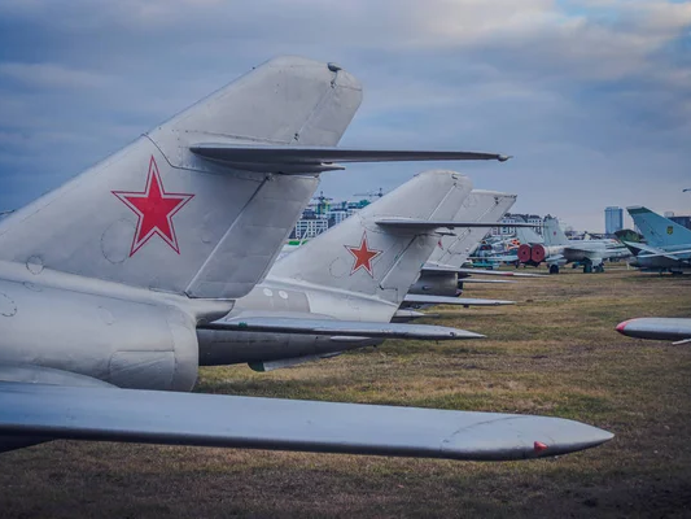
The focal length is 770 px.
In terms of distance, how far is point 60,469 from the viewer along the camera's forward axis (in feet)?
23.6

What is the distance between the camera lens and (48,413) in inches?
145

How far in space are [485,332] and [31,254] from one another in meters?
15.0

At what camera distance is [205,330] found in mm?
9541

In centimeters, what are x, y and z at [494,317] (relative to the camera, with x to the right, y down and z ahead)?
(449, 174, 2319)

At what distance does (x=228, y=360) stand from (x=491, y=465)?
13.2ft

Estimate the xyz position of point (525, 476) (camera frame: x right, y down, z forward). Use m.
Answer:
(1.60, 1.93, 6.83)

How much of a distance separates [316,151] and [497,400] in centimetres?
579

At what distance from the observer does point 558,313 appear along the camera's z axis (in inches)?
923

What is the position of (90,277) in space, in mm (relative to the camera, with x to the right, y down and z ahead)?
(-1795, 123, 5448)

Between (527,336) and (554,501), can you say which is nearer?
(554,501)

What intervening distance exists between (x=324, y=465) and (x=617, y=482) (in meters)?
2.62

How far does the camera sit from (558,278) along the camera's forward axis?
44.7 metres

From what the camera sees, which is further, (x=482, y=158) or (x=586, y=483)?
(x=586, y=483)

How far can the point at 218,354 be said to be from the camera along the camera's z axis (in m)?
9.78

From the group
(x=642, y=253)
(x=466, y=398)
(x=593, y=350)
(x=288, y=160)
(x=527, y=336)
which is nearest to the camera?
(x=288, y=160)

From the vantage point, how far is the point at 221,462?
734 centimetres

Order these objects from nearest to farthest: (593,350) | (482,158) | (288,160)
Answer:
(482,158) → (288,160) → (593,350)

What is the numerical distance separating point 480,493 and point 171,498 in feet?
8.33

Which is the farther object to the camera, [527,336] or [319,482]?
[527,336]

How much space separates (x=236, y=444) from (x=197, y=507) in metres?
3.03

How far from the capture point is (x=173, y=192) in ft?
19.4

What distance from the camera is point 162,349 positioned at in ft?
17.6
